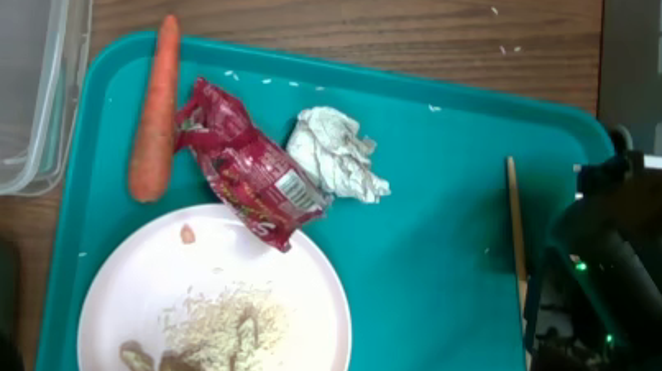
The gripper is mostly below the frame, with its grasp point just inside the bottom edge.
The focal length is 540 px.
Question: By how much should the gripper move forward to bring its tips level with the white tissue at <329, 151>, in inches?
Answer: Measured along the approach axis, the fingertips are short of the white tissue at <329, 151> by 10.3 in.

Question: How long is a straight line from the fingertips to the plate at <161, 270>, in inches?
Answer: The plate at <161, 270> lies roughly 11.5 in from the fingertips.

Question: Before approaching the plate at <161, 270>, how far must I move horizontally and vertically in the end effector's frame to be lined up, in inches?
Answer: The sideways and vertical offset from the gripper's axis to the plate at <161, 270> is 3.2 in left and 6.1 in down.

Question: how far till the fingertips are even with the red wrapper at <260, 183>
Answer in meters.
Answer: The forward distance from the fingertips along the approach axis to the red wrapper at <260, 183> is 0.260 m.

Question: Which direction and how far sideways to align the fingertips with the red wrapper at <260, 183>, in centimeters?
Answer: To line the gripper up with the red wrapper at <260, 183>, it needs to move 1.1 cm left.

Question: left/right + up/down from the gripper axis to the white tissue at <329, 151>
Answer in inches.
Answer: Aligning the claw with the white tissue at <329, 151> in the end effector's frame takes 1.4 in right and 3.0 in down.

